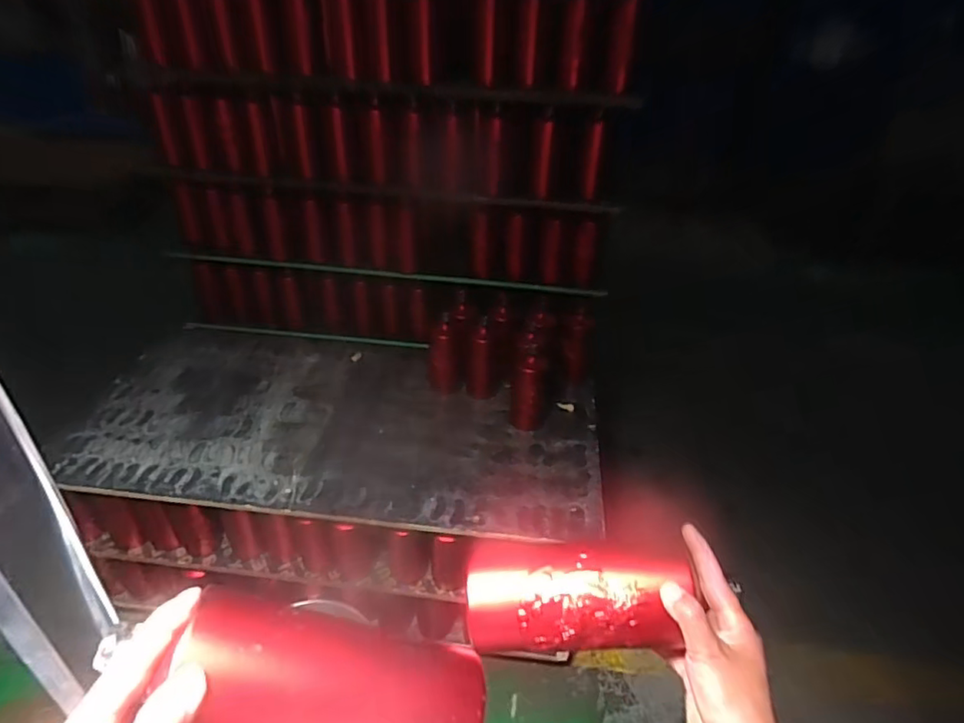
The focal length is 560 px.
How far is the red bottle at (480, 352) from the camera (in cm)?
141.8
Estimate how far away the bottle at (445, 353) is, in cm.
142.4
